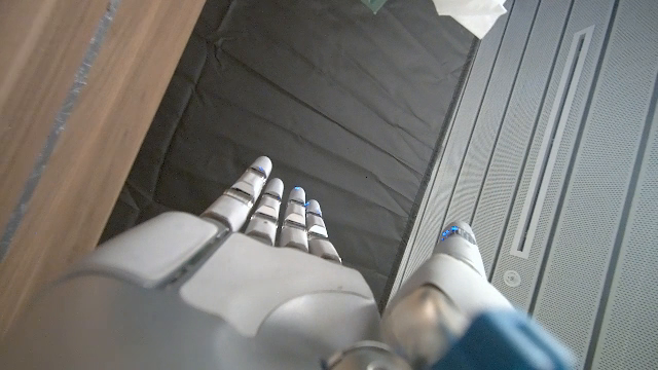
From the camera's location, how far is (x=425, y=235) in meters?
1.724

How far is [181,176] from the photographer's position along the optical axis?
1.876ft

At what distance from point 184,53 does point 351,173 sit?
20.53 inches

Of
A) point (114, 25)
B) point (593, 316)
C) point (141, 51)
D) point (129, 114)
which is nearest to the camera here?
point (114, 25)

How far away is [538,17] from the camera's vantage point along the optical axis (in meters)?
1.506

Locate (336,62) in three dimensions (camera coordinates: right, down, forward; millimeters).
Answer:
(12, -369, 700)

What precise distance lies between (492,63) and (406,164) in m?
1.517

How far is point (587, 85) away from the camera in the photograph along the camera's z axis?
1.133m

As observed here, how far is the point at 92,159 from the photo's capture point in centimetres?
39.3

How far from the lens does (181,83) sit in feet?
1.845

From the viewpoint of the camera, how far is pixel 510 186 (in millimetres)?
1292

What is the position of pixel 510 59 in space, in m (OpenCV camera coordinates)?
(1.225, -0.855, 1.586)

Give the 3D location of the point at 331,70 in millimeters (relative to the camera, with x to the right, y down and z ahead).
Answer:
(-3, -343, 695)

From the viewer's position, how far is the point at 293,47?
652 millimetres

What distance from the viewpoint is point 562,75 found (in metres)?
1.249

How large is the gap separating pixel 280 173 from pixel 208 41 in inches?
13.74

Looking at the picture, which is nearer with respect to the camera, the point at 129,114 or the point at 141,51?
the point at 141,51

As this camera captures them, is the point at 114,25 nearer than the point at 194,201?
Yes

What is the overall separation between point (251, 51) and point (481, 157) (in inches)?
59.53

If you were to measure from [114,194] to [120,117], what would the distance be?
7.08 inches

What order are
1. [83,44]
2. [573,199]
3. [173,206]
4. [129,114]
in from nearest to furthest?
[83,44], [129,114], [173,206], [573,199]

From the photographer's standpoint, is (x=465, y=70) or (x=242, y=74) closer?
(x=242, y=74)

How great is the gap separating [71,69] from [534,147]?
1.719 metres
